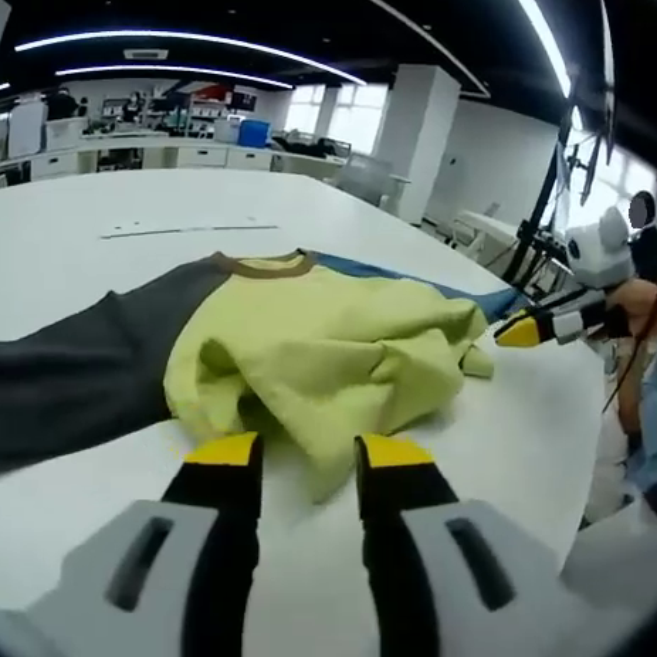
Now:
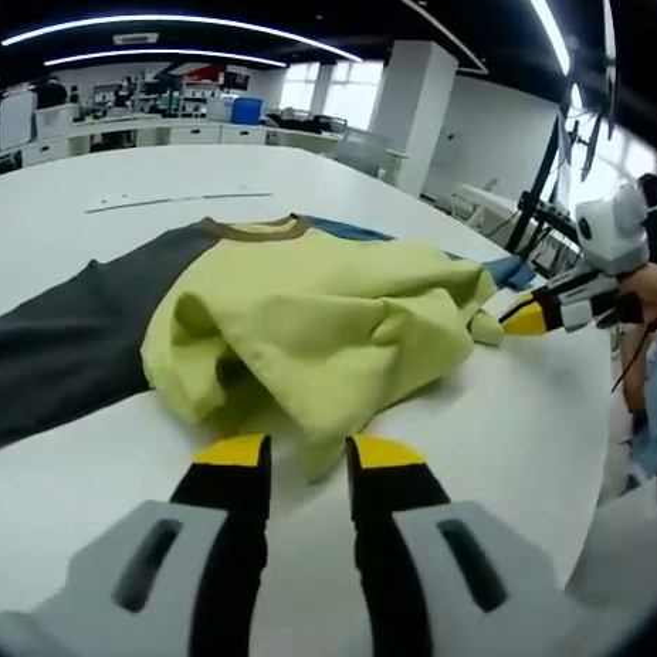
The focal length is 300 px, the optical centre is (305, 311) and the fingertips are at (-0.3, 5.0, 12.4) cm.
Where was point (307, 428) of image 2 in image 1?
[314, 457]
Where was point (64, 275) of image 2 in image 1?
[82, 304]
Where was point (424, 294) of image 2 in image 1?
[420, 335]
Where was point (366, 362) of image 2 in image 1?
[366, 398]
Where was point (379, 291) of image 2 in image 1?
[378, 334]
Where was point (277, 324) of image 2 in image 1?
[288, 365]
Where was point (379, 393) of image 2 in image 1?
[377, 426]
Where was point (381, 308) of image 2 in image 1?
[379, 350]
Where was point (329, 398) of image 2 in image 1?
[334, 430]
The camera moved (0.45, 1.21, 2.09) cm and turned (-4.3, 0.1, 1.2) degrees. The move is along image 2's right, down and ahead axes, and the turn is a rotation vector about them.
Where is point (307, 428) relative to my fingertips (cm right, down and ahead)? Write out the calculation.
Same point in image 1: (314, 457)
Lens distortion: small
Corrected for the turn = (314, 457) rotated by (4.3, -0.1, -1.2) degrees = (316, 430)
Shift in x = 316 - 307 = 9 px, too small to triangulate
Depth by eye ≈ 11.9 cm
Right of the camera ≈ 0.1 cm
Down from the camera ≈ 4.9 cm
From the fingertips = (right, down, depth) - fingertips = (0.1, 4.9, 11.9) - (-0.3, 5.0, 12.4) = (0.4, -0.1, -0.5) cm
Between the fingers? yes
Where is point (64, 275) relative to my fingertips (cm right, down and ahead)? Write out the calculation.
Same point in image 1: (82, 304)
Lens distortion: too large to triangulate
Depth by eye ≈ 20.9 cm
Right of the camera ≈ -22.2 cm
Down from the camera ≈ -3.3 cm
From the fingertips = (right, down, depth) - fingertips = (-22.2, -3.3, 20.9) - (-0.3, 5.0, 12.4) = (-21.9, -8.3, 8.5) cm
Between the fingers? no
